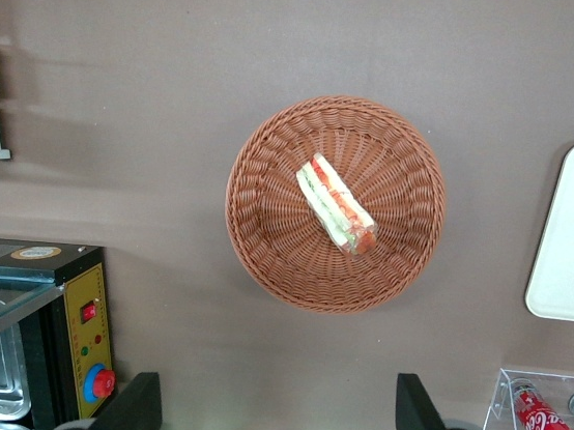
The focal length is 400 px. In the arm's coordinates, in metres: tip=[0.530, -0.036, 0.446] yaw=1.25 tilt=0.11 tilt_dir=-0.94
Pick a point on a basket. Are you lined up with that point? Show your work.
Basket: at (258, 219)
Where the gripper would land: (318, 220)
Error right in the image ≈ -0.090 m
Error up in the image ≈ -0.010 m
Image right, in the arm's axes = (cos(yaw), sin(yaw)) = (cos(1.25), sin(1.25)) = (0.315, 0.949)
Image up, in the arm's axes = (-sin(yaw), cos(yaw)) = (-0.949, 0.315)
Move = error right × image right + error up × image up = -0.090 × (0.315, 0.949) + (-0.010) × (-0.949, 0.315) = (-0.019, -0.089) m
Target = tip + move = (0.530, -0.036) + (-0.019, -0.089) = (0.511, -0.125) m
Length of the move = √((-0.019)² + (-0.089)²) = 0.091 m
Lined up (within 0.02 m)? 0.091 ≥ 0.02, so no
